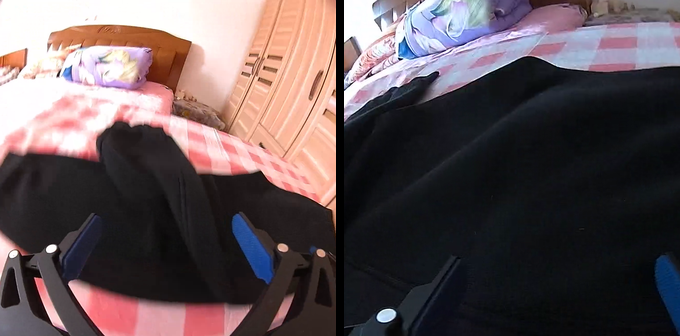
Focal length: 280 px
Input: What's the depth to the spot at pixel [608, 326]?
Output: 96 millimeters
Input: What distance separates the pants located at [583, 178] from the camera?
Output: 158 millimeters
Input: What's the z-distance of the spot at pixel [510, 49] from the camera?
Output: 465 millimeters
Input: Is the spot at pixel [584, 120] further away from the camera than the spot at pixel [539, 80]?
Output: no
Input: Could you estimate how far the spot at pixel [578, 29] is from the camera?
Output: 445 millimeters
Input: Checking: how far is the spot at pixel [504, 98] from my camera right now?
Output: 265 millimeters
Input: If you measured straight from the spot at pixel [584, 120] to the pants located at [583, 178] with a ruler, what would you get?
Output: 53 millimeters
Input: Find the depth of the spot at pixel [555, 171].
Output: 170 millimeters
